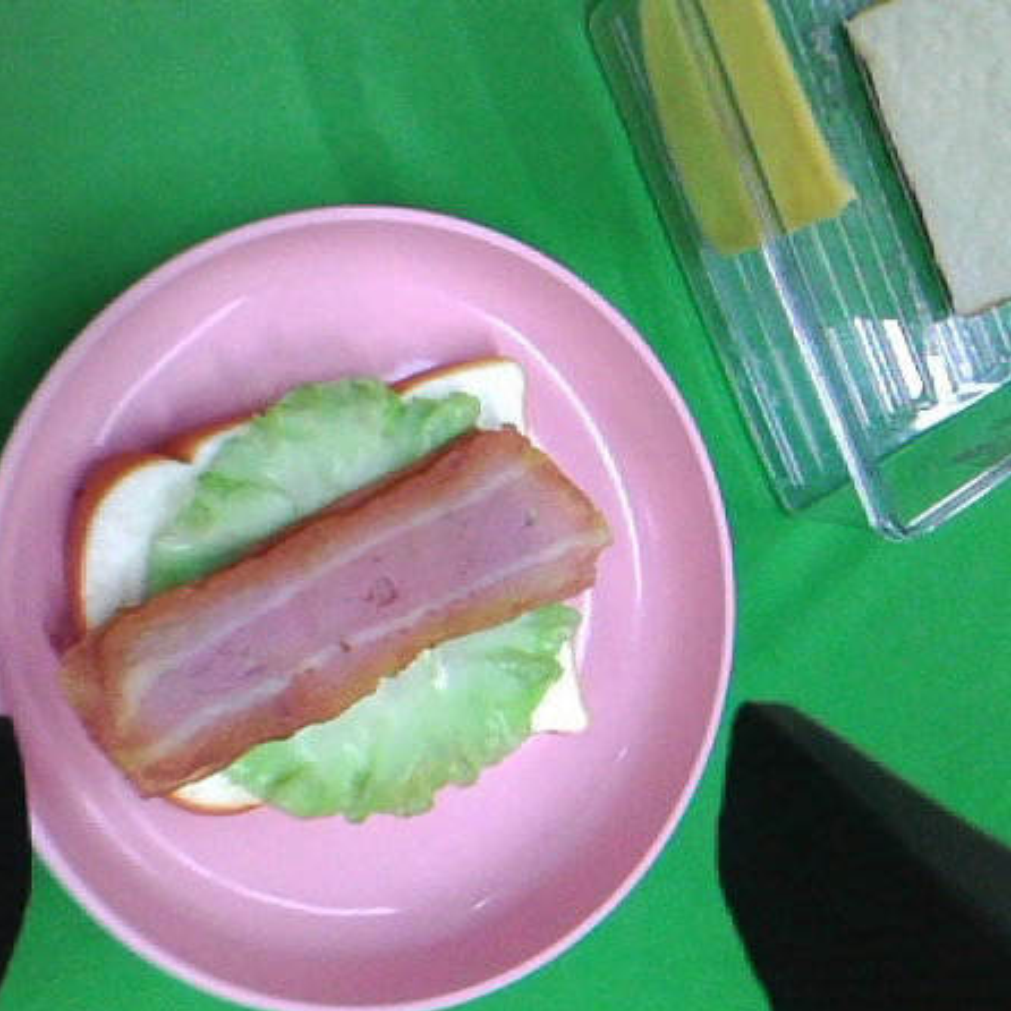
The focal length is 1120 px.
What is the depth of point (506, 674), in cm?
30.5
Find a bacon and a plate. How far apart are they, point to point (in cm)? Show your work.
Bacon: pixel (479, 533), depth ≈ 29.4 cm
Plate: pixel (334, 919), depth ≈ 30.6 cm
Difference in the image plane ≈ 11.2 cm
Depth difference = 30.6 - 29.4 = 1.2 cm
Total distance = √(difference in the image plane² + depth difference²) = √(11.2² + 1.2²) = 11.3 cm
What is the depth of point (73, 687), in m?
0.271
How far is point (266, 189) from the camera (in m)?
0.306
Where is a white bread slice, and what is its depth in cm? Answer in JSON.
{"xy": [982, 85], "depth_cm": 35.4}
